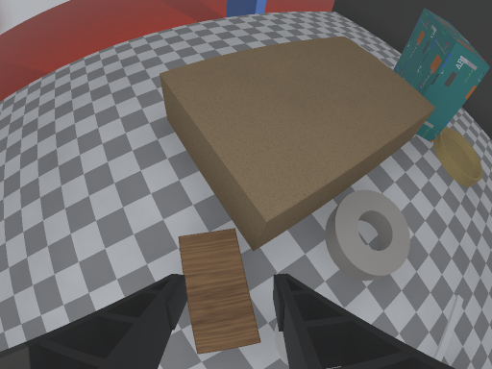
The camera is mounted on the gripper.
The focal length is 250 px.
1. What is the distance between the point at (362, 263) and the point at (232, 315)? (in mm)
91 mm
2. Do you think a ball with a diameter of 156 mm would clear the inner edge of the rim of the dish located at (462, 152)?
nope
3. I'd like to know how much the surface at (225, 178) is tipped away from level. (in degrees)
90 deg
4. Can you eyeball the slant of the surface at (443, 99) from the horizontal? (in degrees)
90 deg
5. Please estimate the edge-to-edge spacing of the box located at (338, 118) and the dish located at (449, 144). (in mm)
40 mm
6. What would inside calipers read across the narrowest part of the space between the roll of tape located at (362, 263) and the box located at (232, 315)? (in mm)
65 mm
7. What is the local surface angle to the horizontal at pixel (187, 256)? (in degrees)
0 deg
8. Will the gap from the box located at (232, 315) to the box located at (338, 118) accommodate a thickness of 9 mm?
nope
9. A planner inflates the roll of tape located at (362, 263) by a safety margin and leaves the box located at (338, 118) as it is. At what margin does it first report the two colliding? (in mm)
7 mm
